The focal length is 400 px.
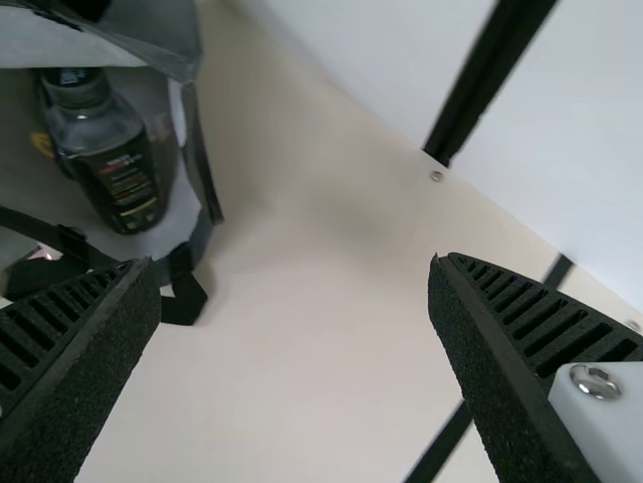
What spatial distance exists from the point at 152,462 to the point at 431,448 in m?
0.241

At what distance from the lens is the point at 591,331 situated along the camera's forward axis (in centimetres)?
7.5

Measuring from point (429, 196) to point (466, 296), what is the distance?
372mm

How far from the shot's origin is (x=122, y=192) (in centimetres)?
34.4

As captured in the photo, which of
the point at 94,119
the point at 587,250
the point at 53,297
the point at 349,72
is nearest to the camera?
the point at 53,297

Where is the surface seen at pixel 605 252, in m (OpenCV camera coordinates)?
(0.284, 0.011, 0.392)

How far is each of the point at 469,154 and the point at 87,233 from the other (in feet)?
1.285

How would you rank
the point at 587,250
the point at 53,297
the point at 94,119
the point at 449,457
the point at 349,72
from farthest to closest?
the point at 349,72, the point at 587,250, the point at 449,457, the point at 94,119, the point at 53,297

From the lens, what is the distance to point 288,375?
1.194 ft

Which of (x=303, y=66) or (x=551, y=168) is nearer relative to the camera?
(x=551, y=168)

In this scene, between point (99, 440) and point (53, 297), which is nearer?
point (53, 297)

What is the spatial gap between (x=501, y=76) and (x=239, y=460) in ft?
1.317

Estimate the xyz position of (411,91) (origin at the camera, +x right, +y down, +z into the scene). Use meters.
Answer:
(0.096, -0.161, 0.424)

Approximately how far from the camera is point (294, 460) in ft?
1.108

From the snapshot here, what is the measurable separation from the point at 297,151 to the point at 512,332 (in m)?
0.405

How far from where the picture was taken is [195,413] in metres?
0.346

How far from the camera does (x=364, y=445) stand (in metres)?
0.346

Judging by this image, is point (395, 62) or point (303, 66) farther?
point (303, 66)

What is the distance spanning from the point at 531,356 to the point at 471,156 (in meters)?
0.395

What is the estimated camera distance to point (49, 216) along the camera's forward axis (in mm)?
327

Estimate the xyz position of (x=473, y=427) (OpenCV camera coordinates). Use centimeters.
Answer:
(13.9, 17.0, 35.9)

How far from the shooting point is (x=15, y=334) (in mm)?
76

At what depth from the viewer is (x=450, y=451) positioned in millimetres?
349
